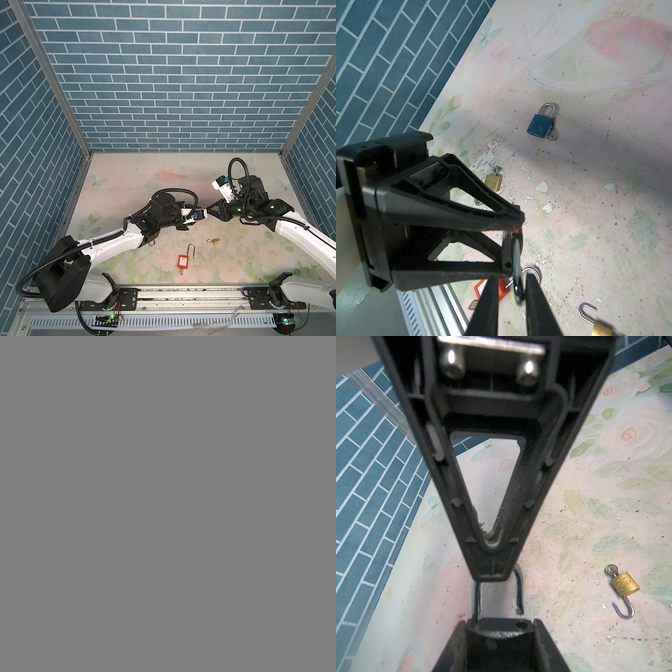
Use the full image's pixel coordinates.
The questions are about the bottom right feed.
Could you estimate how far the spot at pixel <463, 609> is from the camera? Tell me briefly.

Somewhere near 0.32 m.

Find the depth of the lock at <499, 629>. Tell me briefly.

Somewhere near 0.08 m.

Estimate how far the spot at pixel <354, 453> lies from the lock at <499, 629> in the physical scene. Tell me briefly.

About 0.65 m apart.

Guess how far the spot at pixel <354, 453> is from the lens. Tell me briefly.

Depth: 0.53 m.

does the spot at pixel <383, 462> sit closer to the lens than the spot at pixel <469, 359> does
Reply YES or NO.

NO.

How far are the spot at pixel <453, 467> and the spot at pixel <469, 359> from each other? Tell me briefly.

roughly 0.03 m

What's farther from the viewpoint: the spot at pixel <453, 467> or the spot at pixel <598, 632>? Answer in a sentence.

The spot at pixel <598, 632> sits farther back.

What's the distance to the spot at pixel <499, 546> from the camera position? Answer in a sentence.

It's 0.07 m away.

